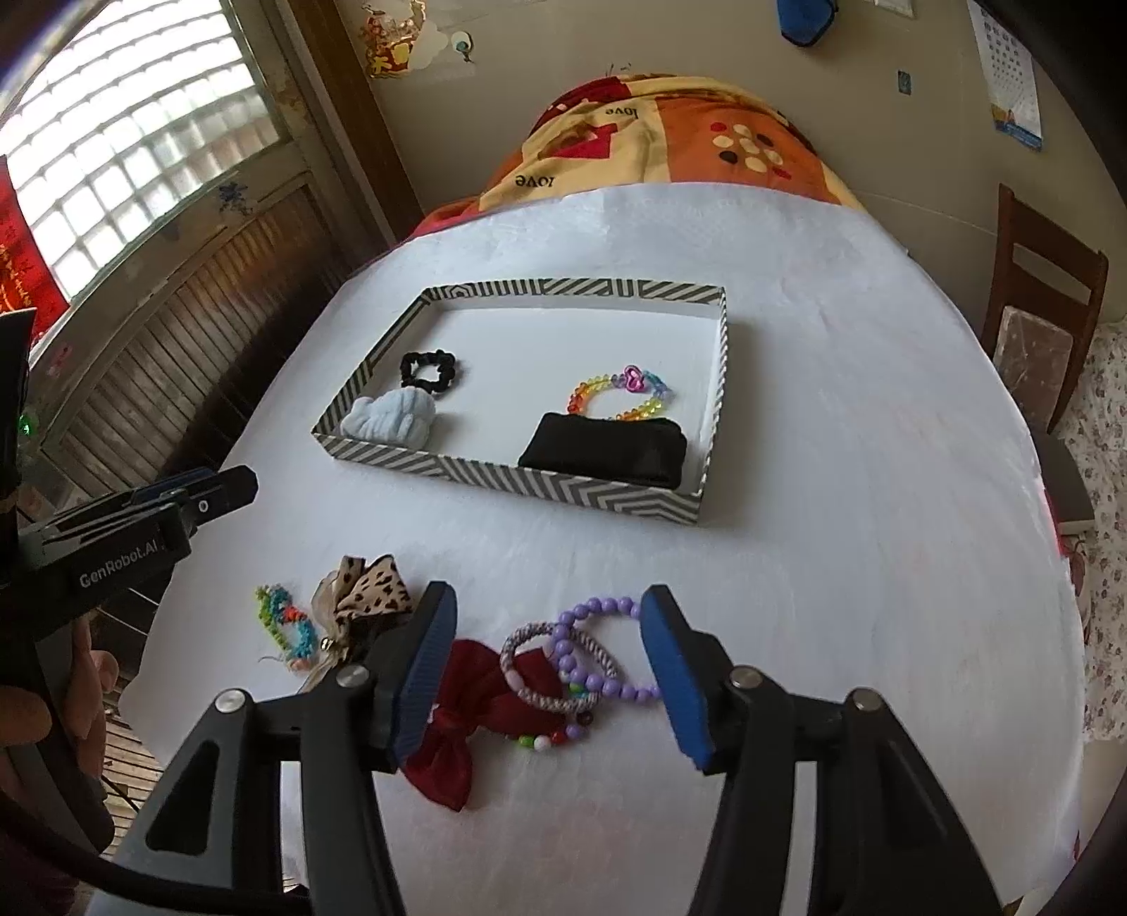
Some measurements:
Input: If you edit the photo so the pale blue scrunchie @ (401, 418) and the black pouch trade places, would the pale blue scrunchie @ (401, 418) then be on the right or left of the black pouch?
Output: right
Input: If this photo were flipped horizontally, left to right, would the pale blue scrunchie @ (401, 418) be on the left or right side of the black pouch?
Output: right
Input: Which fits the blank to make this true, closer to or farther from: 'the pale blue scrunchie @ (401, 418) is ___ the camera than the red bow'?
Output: farther from
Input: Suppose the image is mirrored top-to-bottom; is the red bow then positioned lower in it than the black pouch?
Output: no
